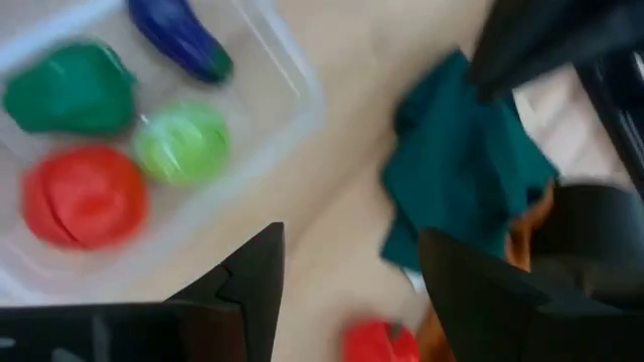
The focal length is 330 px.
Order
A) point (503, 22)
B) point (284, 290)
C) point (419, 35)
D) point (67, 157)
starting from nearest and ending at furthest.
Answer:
point (503, 22) < point (67, 157) < point (284, 290) < point (419, 35)

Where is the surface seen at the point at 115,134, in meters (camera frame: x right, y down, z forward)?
(-0.110, -0.028, 0.175)

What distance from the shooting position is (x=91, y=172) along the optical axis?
15.2cm

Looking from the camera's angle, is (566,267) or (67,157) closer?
(67,157)

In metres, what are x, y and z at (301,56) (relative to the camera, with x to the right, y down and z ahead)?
(-0.014, -0.100, 0.254)

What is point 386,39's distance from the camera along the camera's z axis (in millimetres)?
288

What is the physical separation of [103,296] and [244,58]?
18.0 cm

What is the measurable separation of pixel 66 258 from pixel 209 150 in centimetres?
10.8

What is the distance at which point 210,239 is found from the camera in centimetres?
22.4

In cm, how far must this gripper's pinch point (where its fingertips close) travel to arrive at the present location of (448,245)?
3.2

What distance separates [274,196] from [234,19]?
0.130m

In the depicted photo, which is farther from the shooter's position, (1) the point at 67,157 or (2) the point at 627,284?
(2) the point at 627,284

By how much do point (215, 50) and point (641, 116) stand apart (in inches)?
21.75

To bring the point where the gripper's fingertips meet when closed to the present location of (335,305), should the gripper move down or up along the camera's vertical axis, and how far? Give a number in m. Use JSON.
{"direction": "down", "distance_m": 0.078}

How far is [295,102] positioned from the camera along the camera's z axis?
0.251 meters

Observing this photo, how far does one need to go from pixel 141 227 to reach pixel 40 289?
73 millimetres

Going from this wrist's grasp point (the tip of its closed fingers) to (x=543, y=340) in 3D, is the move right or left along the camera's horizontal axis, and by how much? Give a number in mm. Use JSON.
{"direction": "right", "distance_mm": 30}

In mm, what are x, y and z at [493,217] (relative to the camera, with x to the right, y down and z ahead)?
(157, 29, 293)

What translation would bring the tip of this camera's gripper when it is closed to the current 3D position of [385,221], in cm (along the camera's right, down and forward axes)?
(4.8, 1.3, 17.6)

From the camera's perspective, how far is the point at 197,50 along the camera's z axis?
19.1cm

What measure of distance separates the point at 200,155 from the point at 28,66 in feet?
0.280

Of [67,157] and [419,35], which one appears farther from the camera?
[419,35]

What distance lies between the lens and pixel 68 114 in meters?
0.158

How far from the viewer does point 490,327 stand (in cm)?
7.2

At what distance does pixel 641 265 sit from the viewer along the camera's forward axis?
0.834 ft

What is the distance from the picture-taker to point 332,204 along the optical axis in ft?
0.864

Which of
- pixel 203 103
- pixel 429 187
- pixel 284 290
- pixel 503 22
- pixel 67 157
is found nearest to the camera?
pixel 503 22
